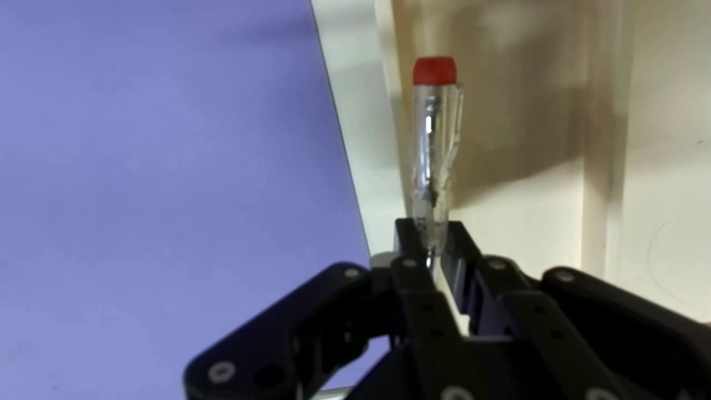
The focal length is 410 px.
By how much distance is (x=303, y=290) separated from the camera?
4.40 inches

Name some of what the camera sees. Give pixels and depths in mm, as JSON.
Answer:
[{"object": "screwdriver", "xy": [436, 144], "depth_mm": 150}]

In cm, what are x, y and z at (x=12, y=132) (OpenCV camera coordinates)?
(-16.6, -3.3, 19.6)

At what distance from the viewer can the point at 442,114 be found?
14.6 centimetres

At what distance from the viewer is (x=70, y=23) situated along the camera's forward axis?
177 mm

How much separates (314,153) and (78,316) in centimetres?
17.6

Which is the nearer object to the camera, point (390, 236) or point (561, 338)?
point (561, 338)

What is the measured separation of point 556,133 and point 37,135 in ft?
0.814

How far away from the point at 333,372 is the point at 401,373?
36 millimetres

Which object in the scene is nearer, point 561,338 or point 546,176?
point 561,338

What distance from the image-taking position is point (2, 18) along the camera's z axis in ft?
0.577

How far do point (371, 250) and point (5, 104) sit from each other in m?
0.189

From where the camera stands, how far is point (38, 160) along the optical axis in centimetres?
20.2

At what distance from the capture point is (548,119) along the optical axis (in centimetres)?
19.0

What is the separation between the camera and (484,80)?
7.23 inches

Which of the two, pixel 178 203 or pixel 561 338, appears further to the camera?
pixel 178 203

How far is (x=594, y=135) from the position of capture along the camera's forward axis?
192mm

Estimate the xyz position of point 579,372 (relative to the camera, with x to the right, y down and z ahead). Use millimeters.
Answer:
(41, 32, 75)
